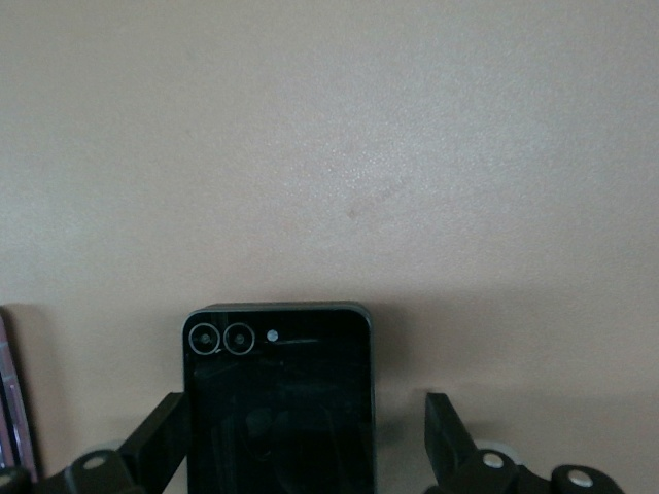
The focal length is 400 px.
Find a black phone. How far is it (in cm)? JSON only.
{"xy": [280, 373], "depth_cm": 14.3}
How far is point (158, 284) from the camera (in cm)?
16.4
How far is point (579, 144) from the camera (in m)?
0.148
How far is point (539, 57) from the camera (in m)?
0.148
